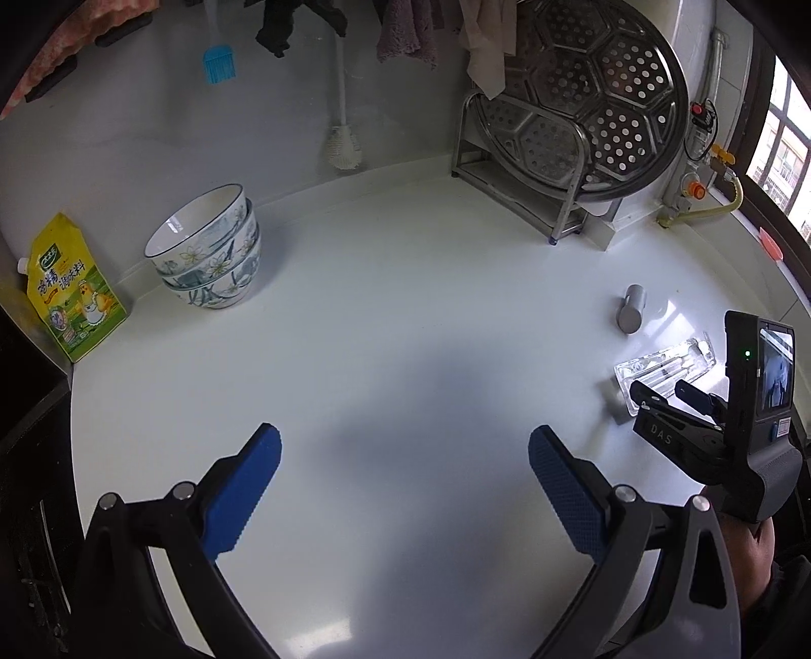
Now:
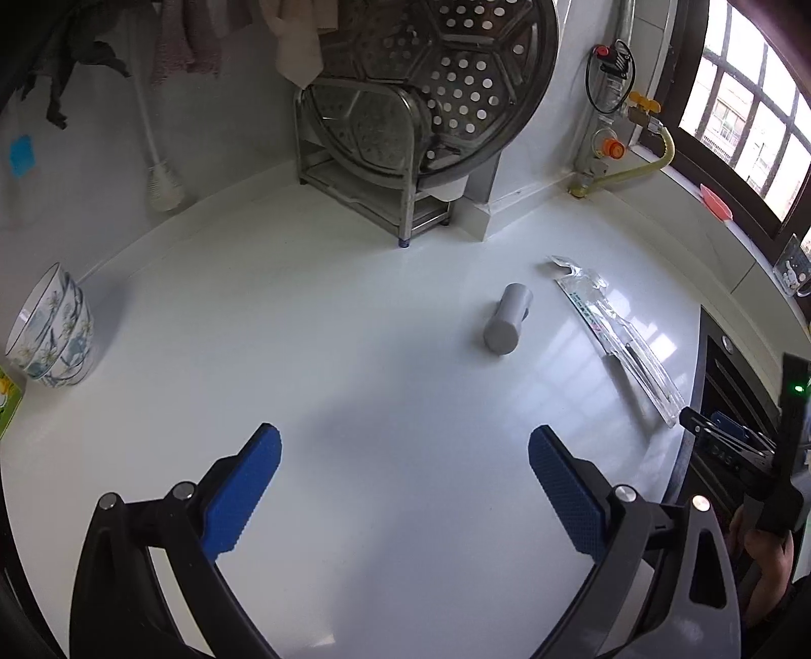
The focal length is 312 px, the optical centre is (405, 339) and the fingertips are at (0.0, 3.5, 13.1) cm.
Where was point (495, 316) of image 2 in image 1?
[624, 306]
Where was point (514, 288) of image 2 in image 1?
[635, 287]
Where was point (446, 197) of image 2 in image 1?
[595, 213]
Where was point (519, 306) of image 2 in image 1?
[640, 300]
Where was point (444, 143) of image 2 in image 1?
[598, 172]
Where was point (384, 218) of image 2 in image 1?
[540, 219]
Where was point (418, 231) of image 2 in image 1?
[564, 234]
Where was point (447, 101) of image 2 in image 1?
[607, 142]
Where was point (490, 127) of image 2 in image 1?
[637, 170]
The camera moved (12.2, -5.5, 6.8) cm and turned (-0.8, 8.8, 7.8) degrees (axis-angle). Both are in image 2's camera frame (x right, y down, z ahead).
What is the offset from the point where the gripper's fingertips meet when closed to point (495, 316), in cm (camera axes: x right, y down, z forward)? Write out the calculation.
In image 1: (624, 306)
Lens distortion: too large to triangulate
Depth by eye ≈ 25.3 cm
Right of the camera ≈ 7.5 cm
Down from the camera ≈ -1.9 cm
Offset = (right, down, depth) - fingertips = (7.5, -1.9, 25.3) - (0.0, 3.5, 13.1) = (7.5, -5.4, 12.2) cm
Between the fingers? no
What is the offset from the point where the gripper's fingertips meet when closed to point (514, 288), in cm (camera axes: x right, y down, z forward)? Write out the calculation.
In image 1: (635, 287)
Lens distortion: too large to triangulate
Depth by eye ≈ 26.8 cm
Right of the camera ≈ 9.9 cm
Down from the camera ≈ -4.7 cm
Offset = (right, down, depth) - fingertips = (9.9, -4.7, 26.8) - (0.0, 3.5, 13.1) = (9.9, -8.2, 13.7) cm
Between the fingers? no
